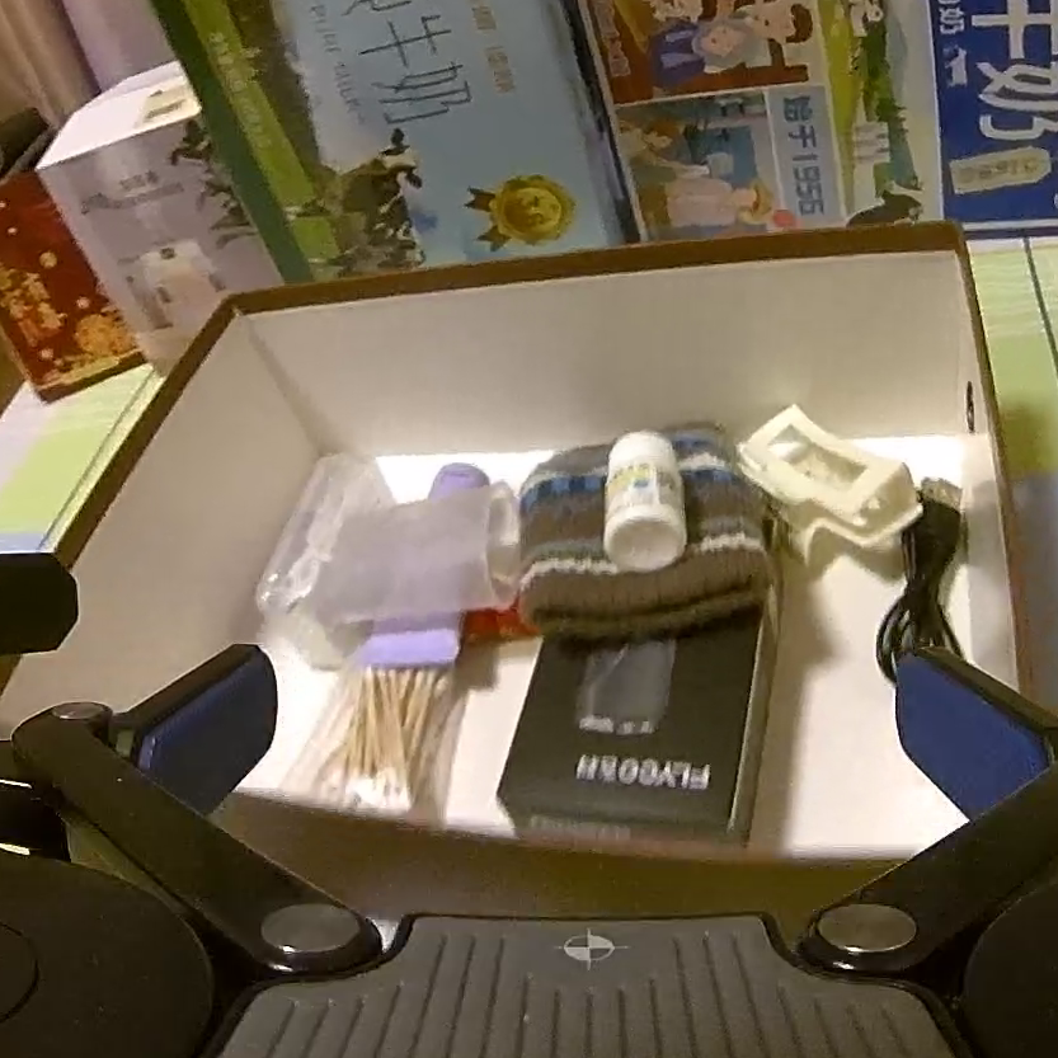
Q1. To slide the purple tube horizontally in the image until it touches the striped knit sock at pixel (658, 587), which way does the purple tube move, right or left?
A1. right

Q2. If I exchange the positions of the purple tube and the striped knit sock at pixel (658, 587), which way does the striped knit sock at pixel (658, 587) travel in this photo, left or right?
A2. left

